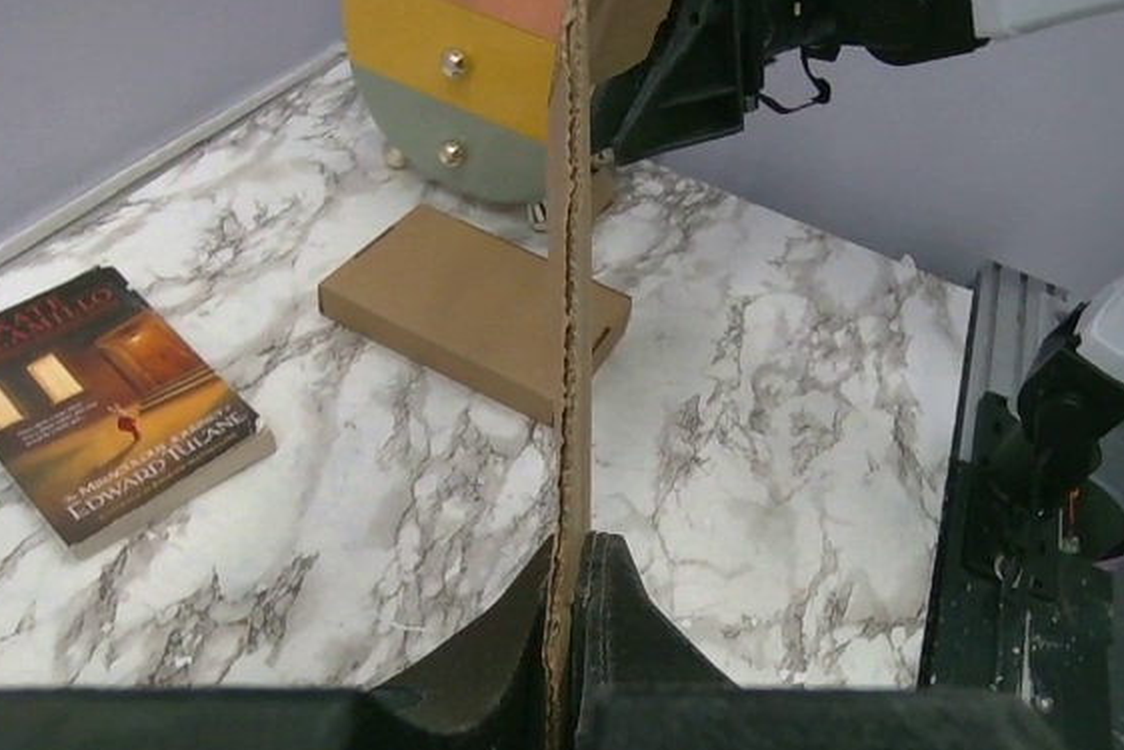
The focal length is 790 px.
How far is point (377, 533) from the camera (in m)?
0.495
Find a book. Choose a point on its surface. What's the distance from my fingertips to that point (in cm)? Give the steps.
Where the fingertips would meet: pixel (581, 552), depth: about 14.9 cm
Book: pixel (99, 409), depth: about 49.1 cm
Forward = object depth - fingertip depth = 49.1 - 14.9 = 34.2 cm
Right of the fingertips: about -32.2 cm
Down from the fingertips: about -4.7 cm
Distance = sqrt(forward^2 + right^2 + down^2) = sqrt(34.2^2 + (-32.2)^2 + (-4.7)^2) = 47.2 cm
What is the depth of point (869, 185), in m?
0.813
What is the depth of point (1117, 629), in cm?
55.9
